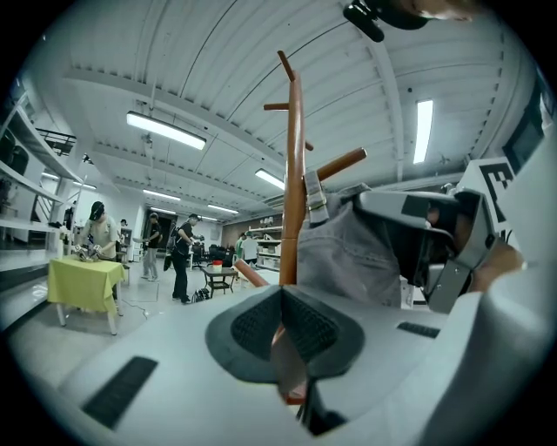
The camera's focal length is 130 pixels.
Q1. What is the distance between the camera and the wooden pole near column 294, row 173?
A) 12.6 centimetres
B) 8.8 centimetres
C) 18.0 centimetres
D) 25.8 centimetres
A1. C

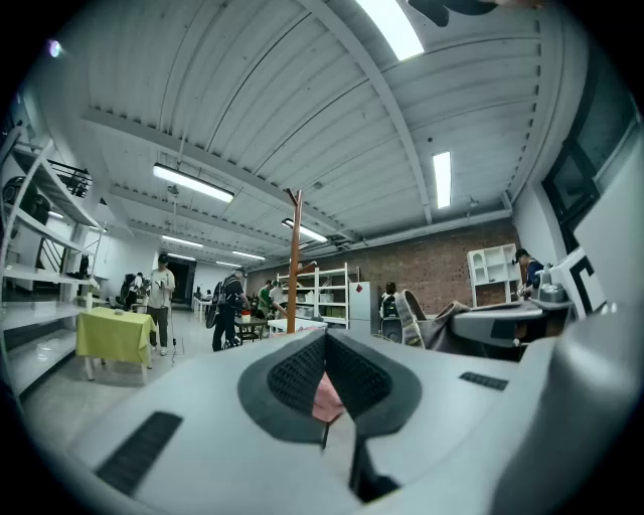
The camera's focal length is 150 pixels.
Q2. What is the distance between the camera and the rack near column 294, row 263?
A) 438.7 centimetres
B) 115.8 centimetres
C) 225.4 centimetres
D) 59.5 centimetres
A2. D

